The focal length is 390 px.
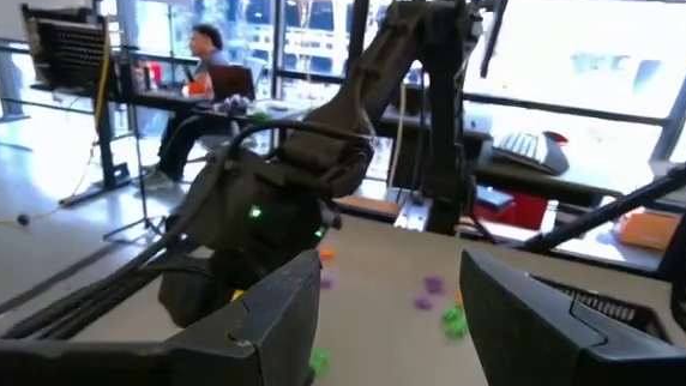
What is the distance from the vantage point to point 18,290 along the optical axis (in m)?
1.715

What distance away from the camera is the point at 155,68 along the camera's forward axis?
241.7 centimetres

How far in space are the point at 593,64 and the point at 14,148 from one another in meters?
4.764

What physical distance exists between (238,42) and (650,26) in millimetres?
3100

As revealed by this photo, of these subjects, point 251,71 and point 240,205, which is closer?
point 240,205

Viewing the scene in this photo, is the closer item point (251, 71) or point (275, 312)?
point (275, 312)

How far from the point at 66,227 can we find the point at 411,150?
2185 millimetres

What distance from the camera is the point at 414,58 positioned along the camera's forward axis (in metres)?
0.413

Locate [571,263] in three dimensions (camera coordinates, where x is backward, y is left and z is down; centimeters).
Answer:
(-61.3, -36.5, 11.2)

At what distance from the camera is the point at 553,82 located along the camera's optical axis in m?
2.969

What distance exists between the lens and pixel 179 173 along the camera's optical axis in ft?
9.948

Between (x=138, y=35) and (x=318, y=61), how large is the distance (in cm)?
148.0

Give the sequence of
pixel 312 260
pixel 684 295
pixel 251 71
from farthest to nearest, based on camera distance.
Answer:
pixel 251 71
pixel 684 295
pixel 312 260

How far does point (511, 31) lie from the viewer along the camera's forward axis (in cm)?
292.1

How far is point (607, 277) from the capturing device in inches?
23.36

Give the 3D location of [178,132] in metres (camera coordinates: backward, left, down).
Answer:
(-2.936, 1.247, -0.457)

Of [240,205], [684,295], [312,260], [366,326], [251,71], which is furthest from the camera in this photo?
[251,71]

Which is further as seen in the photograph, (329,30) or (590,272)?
(329,30)

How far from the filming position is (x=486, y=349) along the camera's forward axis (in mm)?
87

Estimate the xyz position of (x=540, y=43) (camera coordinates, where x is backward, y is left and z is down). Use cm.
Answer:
(-290.2, -147.1, -111.3)

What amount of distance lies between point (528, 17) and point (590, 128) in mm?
986

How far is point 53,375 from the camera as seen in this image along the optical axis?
3.6cm

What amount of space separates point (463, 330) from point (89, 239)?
7.597ft
